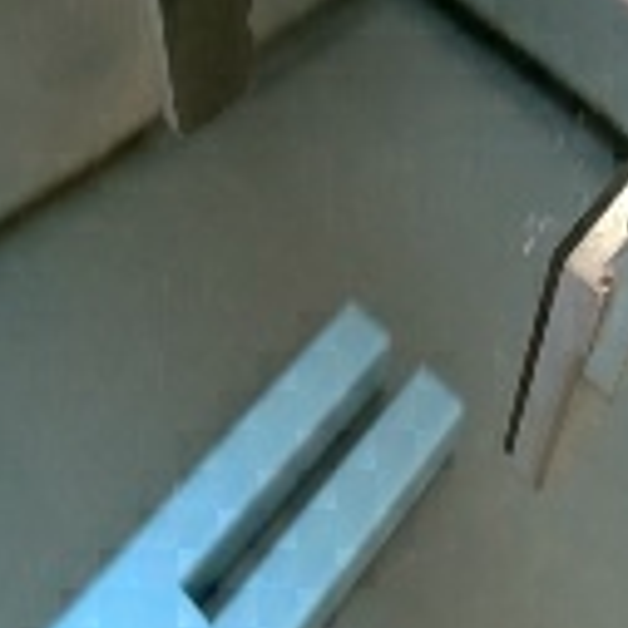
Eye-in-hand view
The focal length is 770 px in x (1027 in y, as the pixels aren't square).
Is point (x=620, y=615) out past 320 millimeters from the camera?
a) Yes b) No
b) No
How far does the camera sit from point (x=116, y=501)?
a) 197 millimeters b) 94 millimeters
a) 197 millimeters
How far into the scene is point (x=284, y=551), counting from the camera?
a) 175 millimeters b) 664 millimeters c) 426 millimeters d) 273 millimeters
a) 175 millimeters
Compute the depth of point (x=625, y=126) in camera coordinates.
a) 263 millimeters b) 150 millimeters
a) 263 millimeters
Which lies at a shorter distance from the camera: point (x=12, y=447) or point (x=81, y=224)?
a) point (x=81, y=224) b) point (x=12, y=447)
b) point (x=12, y=447)
